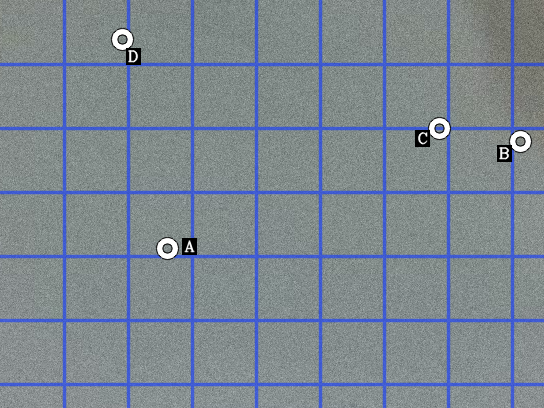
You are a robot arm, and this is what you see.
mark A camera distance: 520 millimeters.
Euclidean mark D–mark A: 144 millimeters.
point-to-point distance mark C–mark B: 36 millimeters.
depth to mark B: 557 millimeters.
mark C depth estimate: 565 millimeters.
